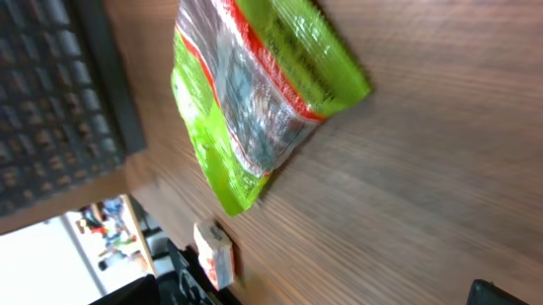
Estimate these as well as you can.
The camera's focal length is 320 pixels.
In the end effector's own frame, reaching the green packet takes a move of 0.023 meters left, 0.051 meters up and 0.093 meters forward.
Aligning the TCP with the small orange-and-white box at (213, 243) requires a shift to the left.
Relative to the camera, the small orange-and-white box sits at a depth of 0.356 meters.
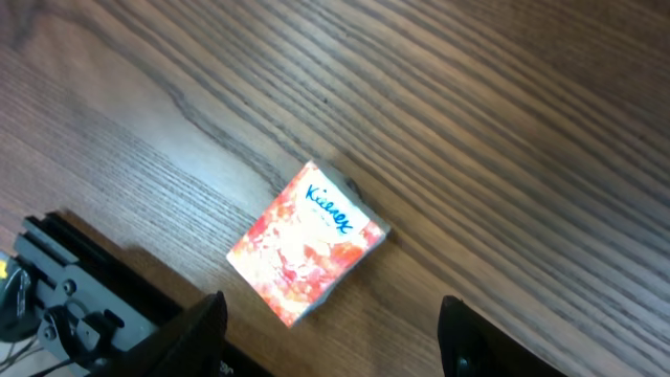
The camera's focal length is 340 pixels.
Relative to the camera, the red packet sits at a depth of 0.169 meters.
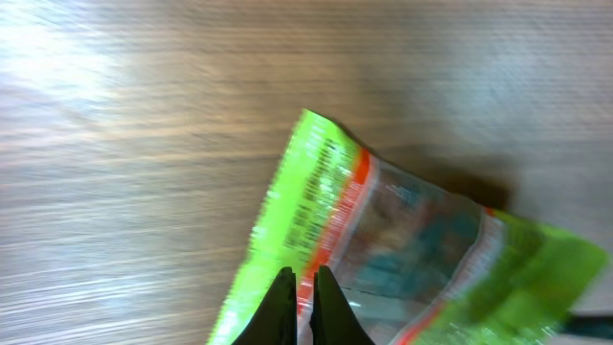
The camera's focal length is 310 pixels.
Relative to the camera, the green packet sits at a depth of 0.155 meters.
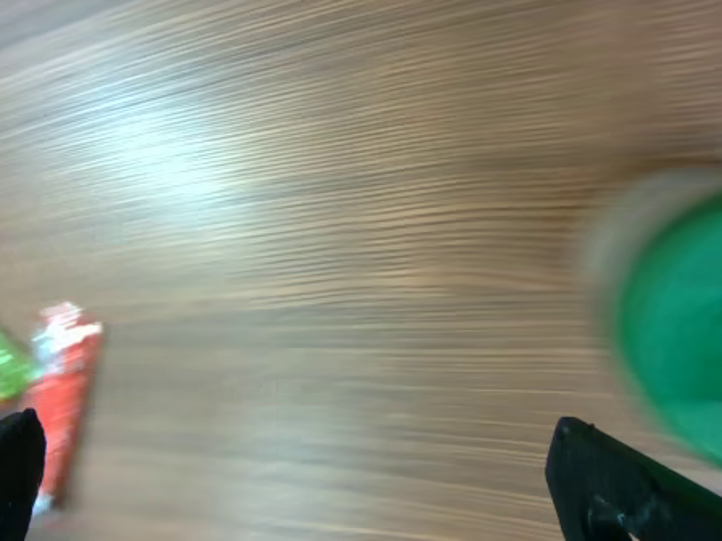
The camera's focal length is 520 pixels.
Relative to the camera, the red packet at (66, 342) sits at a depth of 0.308 meters.
